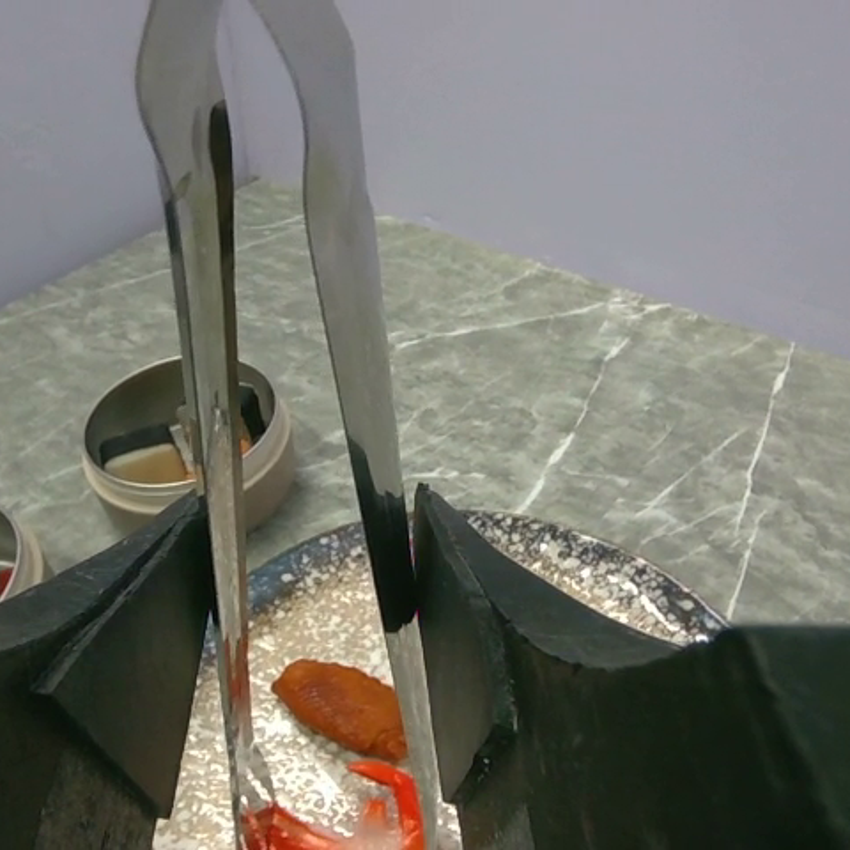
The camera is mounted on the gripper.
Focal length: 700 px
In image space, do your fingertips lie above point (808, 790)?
yes
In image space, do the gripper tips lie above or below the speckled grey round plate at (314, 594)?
above
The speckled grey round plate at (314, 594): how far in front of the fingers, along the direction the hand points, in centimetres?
7.2 cm
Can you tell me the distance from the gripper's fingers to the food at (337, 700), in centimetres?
16.7 cm
